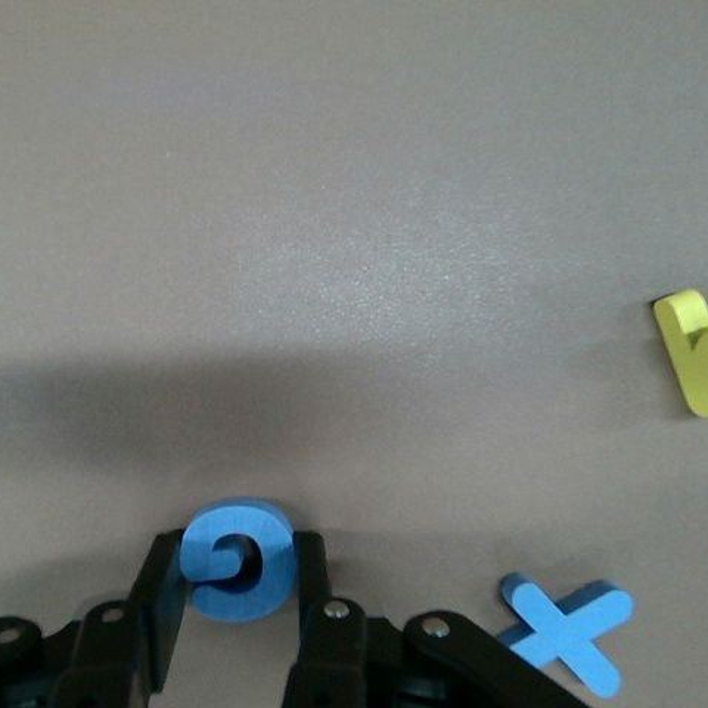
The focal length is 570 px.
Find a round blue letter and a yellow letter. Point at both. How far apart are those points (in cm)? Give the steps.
Round blue letter: pixel (238, 561), depth ≈ 14.5 cm
Yellow letter: pixel (704, 354), depth ≈ 14.0 cm
Gap in the image plane ≈ 12.7 cm
Depth gap = 14.5 − 14.0 = 0.5 cm
Total distance = √(gap in the image plane² + depth gap²) = √(12.7² + 0.5²) = 12.7 cm
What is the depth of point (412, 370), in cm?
15.3
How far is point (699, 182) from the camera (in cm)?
15.1
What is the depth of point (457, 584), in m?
0.15
